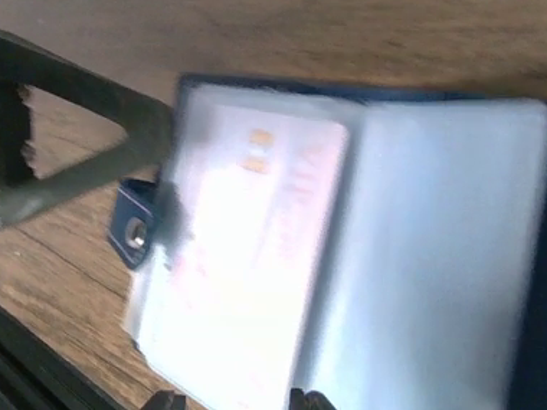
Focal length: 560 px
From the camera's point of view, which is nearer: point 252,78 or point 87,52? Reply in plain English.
Point 252,78 is closest.

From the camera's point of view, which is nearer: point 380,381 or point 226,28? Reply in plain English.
Point 380,381 is closest.

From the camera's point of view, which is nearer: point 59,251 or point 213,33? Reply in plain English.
Point 213,33 is closest.

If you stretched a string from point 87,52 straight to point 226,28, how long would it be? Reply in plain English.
roughly 9.1 cm

